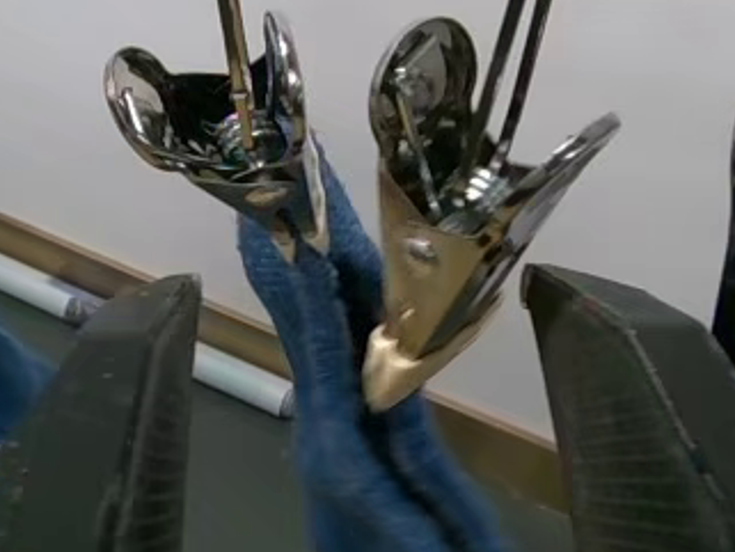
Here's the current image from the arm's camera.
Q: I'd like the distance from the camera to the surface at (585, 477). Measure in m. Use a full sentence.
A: The estimated depth of the surface at (585, 477) from the camera is 0.092 m.
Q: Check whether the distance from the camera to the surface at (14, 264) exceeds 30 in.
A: yes
